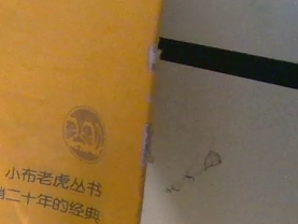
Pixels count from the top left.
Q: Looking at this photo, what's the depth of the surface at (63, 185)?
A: 8 cm.
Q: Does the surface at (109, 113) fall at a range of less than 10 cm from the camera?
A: Yes.
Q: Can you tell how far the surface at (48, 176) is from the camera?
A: 8 cm.
